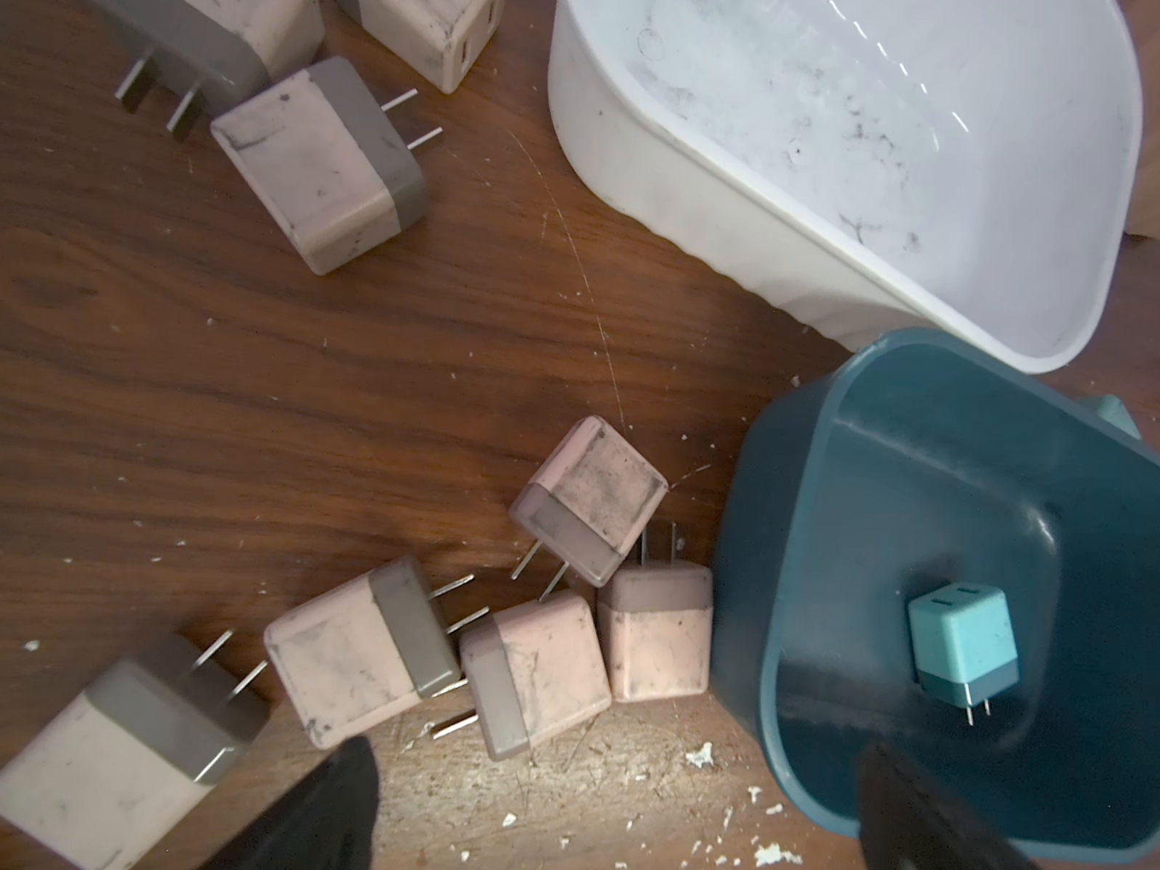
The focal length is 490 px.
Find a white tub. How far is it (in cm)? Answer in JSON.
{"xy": [882, 155], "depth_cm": 24.4}
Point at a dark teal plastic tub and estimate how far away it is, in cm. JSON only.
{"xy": [921, 473], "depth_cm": 25.2}
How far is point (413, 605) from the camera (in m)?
0.15
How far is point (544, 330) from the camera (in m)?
0.19
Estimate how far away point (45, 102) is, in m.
0.14
